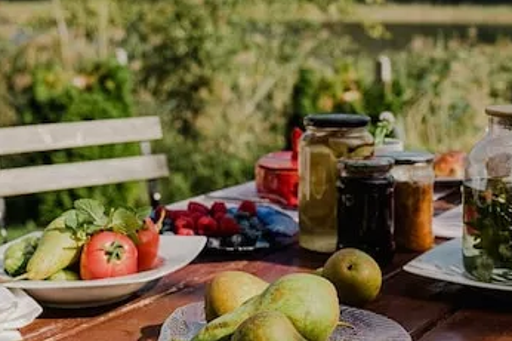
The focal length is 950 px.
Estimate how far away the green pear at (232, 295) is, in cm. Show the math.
Opposite edges: (206, 320), (267, 281)
Physical size ≈ 9.1 cm
Apparent size = √((267 - 206)² + (320 - 281)²) = 72 px
Distance from the camera = focal length × physical size / apparent size = 950 × 9.1 / 72 = 120.1 cm
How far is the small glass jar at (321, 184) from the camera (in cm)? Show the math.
Opposite edges: (334, 113), (329, 253)
Physical size ≈ 24.5 cm
Apparent size = √((334 - 329)² + (253 - 113)²) = 140 px
Distance from the camera = focal length × physical size / apparent size = 950 × 24.5 / 140 = 166.2 cm
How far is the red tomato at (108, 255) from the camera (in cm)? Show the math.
Opposite edges: (79, 256), (138, 255)
Physical size ≈ 8.0 cm
Apparent size = √((138 - 79)² + (256 - 255)²) = 59 px
Distance from the camera = focal length × physical size / apparent size = 950 × 8.0 / 59 = 128.8 cm
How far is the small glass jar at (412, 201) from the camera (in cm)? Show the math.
Opposite edges: (411, 151), (417, 252)
Physical size ≈ 18.1 cm
Apparent size = √((417 - 411)² + (252 - 151)²) = 101 px
Distance from the camera = focal length × physical size / apparent size = 950 × 18.1 / 101 = 170.2 cm
